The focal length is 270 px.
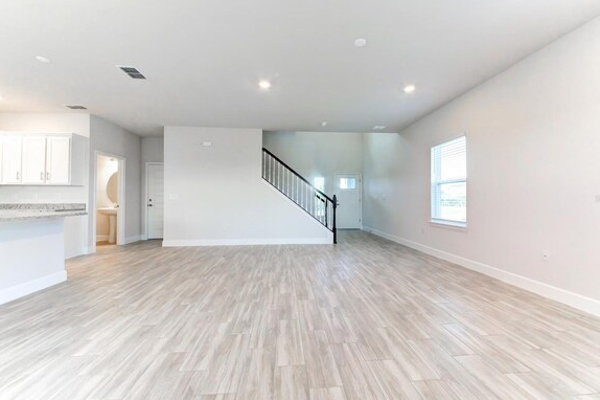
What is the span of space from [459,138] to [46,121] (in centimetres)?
787

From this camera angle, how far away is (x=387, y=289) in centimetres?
332

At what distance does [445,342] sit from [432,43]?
298 centimetres

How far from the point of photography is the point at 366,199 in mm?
9262

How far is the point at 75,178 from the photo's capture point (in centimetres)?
515

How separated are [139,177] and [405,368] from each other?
7.82 m

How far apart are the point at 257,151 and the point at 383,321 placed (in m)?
5.15

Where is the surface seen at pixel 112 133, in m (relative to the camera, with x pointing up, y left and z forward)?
(1.52, 4.31, 6.13)

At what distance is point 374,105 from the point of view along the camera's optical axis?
4.91 metres

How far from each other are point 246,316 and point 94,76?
12.7ft

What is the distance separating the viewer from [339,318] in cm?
249

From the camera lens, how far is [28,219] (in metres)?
2.93

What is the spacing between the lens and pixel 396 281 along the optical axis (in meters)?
3.67

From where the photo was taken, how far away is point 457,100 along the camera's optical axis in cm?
458

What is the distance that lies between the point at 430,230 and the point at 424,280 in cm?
199

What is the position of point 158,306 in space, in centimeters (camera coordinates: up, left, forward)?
(-109, 146, 276)

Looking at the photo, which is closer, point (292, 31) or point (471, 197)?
point (292, 31)

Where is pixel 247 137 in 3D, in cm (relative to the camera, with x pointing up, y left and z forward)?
(154, 131, 664)

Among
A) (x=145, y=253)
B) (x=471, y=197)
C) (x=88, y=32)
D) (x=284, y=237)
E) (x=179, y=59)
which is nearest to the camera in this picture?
(x=88, y=32)

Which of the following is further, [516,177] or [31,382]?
[516,177]

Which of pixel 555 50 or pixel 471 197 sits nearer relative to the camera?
pixel 555 50

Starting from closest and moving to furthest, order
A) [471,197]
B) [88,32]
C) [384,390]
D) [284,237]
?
[384,390], [88,32], [471,197], [284,237]

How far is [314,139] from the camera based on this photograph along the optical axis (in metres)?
9.29
